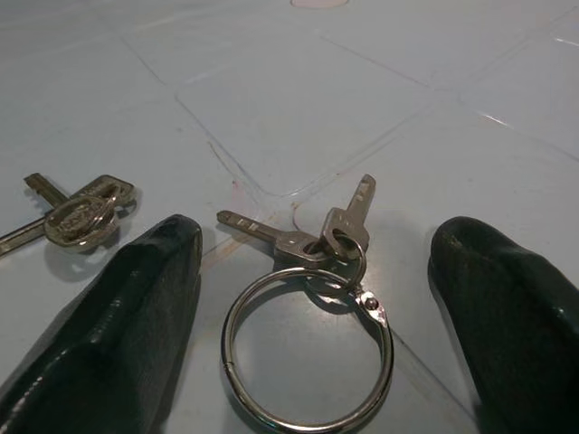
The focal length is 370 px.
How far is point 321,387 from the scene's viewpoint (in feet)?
0.274

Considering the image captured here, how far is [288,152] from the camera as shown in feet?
0.473

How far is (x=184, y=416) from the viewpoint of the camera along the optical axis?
3.09 inches

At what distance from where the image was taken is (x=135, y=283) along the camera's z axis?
0.066 metres

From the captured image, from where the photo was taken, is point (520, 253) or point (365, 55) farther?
point (365, 55)

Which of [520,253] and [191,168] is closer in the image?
[520,253]

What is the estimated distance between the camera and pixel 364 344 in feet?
0.296

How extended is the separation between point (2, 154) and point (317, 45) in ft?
0.575

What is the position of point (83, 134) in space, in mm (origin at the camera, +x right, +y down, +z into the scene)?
(-91, -35, 162)

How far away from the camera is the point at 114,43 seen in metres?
0.250

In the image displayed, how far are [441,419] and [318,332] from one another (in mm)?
33

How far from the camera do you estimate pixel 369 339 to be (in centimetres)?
9.1

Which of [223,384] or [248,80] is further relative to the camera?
[248,80]

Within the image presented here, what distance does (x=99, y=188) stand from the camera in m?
0.126

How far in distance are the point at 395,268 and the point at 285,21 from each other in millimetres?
225

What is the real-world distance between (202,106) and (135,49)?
0.341ft

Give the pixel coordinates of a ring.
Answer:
[308, 340]

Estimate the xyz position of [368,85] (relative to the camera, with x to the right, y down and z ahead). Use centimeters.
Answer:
(4.1, -6.4, 18.3)
